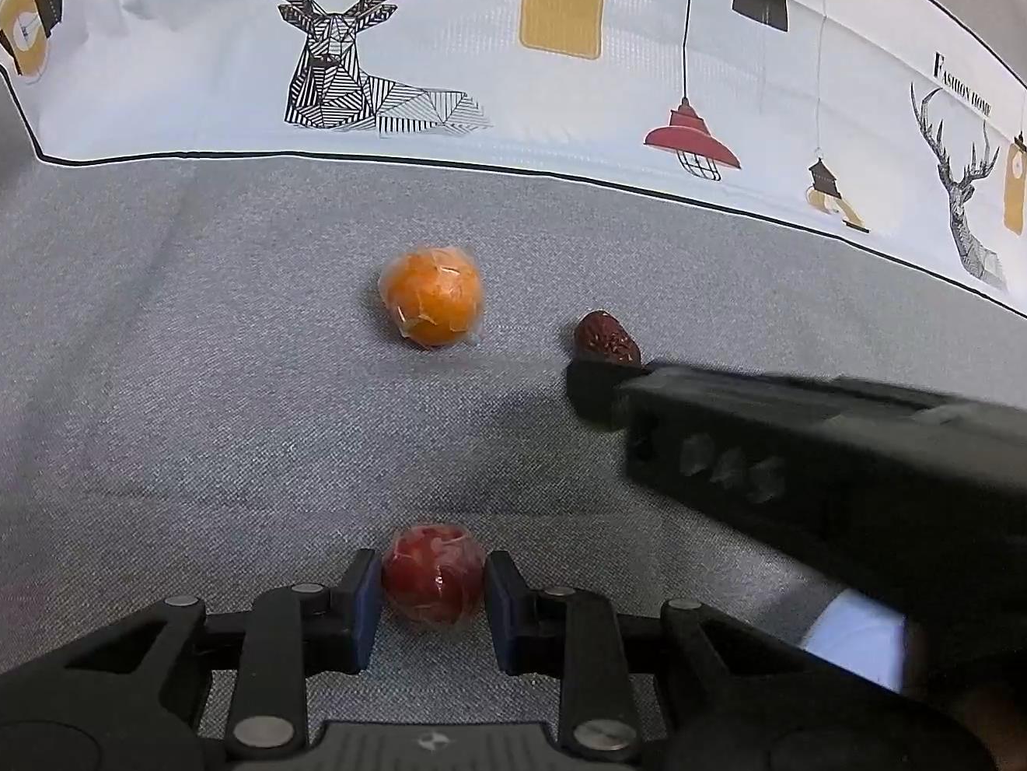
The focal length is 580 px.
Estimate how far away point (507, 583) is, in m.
0.12
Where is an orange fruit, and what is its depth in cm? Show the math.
Position in the image: (431, 288)
Endpoints: (413, 251), (457, 341)
Size in pixels = √((457 - 413)² + (341 - 251)²) = 100 px
Physical size ≈ 3.9 cm
Distance from the camera = focal length · physical size / size in pixels = 580 · 3.9 / 100 = 22.6 cm
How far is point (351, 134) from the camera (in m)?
0.31
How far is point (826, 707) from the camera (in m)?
0.06
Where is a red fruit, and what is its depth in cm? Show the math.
Position in the image: (435, 565)
Endpoints: (430, 624), (435, 524)
Size in pixels = √((435 - 430)² + (624 - 524)²) = 100 px
Physical size ≈ 2.8 cm
Distance from the camera = focal length · physical size / size in pixels = 580 · 2.8 / 100 = 16.2 cm
